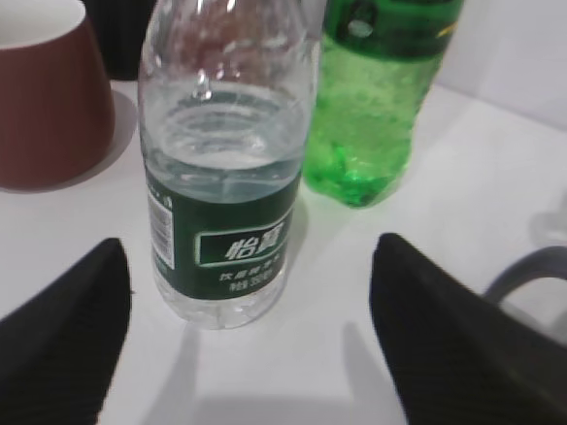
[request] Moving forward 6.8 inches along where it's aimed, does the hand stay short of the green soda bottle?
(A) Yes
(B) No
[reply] B
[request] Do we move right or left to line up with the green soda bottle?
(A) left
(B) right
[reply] B
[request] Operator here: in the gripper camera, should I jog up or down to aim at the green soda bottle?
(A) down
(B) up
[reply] B
